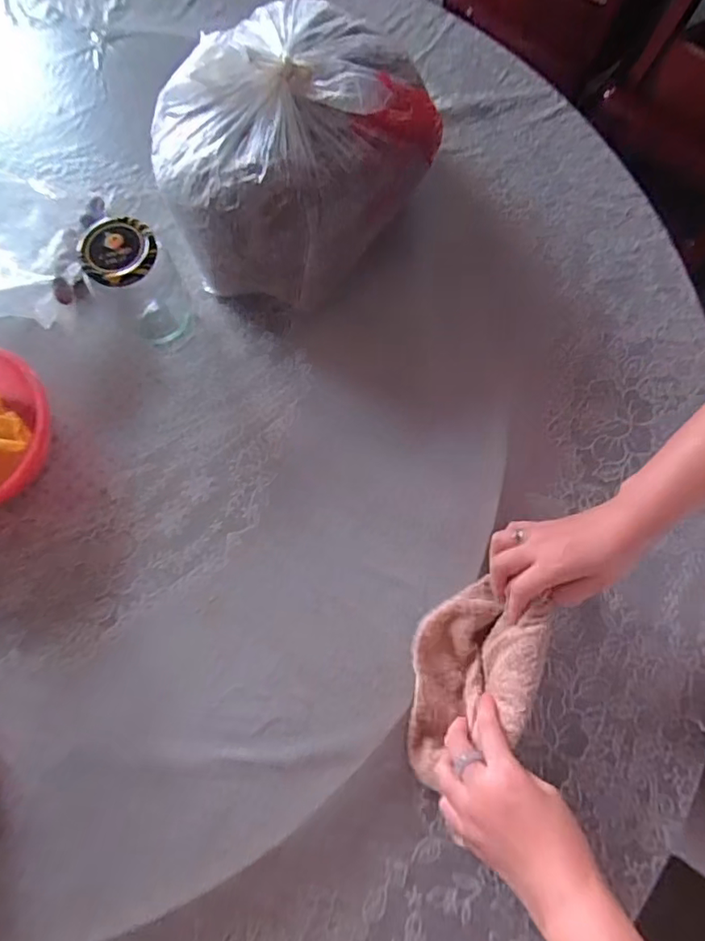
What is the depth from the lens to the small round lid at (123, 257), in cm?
50.1
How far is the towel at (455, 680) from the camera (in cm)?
48.4
